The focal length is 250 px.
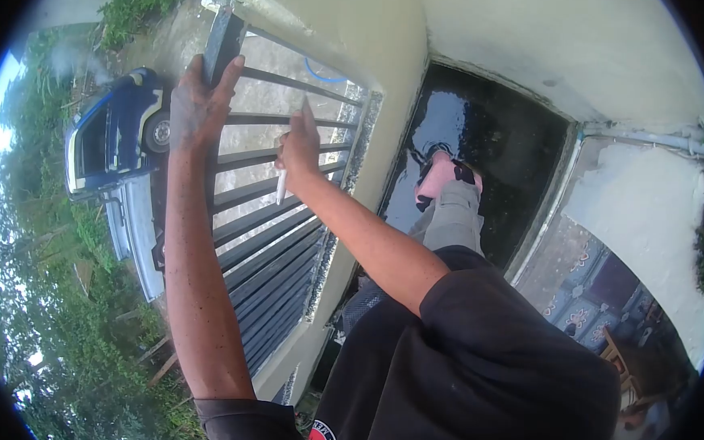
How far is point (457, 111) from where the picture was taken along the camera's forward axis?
1.258 meters

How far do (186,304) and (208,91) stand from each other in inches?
8.72

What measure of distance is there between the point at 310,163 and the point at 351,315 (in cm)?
27.3

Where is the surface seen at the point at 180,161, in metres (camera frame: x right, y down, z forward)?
(-0.174, -0.060, 0.203)

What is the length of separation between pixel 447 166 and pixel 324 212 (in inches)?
38.04

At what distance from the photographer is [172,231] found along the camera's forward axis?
198 mm

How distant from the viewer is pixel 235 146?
2.624 m

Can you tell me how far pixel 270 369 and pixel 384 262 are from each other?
88.2 cm

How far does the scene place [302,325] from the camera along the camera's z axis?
112.2 centimetres

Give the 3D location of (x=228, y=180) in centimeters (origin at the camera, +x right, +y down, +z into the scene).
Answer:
(-158.5, -51.0, 288.1)

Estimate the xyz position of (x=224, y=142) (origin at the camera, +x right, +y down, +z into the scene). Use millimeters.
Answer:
(-1612, -981, 2742)

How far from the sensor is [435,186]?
1179mm

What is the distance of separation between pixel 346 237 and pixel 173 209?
0.226 metres

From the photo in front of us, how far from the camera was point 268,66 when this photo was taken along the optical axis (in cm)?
217.1

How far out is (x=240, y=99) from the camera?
2.408m

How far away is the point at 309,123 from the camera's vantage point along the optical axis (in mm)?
380

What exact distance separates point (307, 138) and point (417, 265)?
24.4cm

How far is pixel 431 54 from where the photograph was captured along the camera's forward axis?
3.525ft
